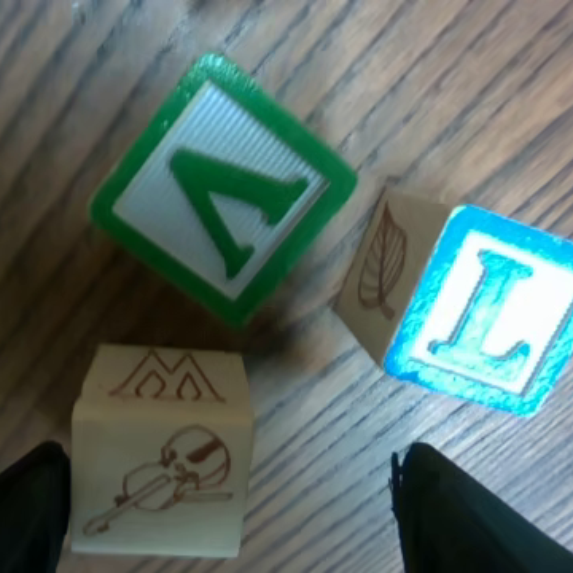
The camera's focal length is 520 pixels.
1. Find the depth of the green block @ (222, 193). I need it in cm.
approximately 7.4 cm
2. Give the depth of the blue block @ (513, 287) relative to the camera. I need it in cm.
approximately 8.1 cm
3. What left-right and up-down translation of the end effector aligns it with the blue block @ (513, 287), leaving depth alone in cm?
right 4.6 cm / up 3.7 cm
